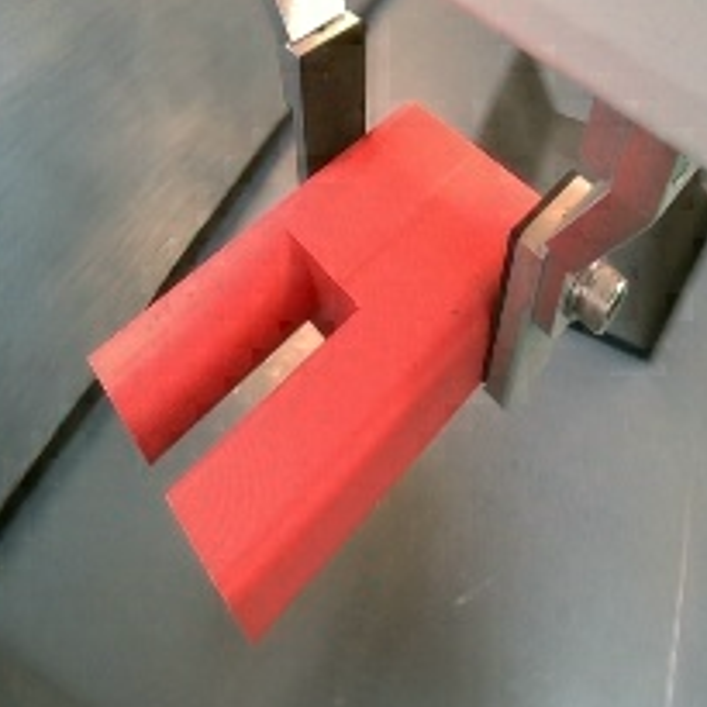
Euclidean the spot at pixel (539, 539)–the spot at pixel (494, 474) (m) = 0.03
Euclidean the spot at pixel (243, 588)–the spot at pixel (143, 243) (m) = 0.19
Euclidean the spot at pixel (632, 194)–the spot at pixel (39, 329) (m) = 0.23
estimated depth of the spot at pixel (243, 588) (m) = 0.11
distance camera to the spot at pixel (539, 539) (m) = 0.21
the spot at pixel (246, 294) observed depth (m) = 0.14
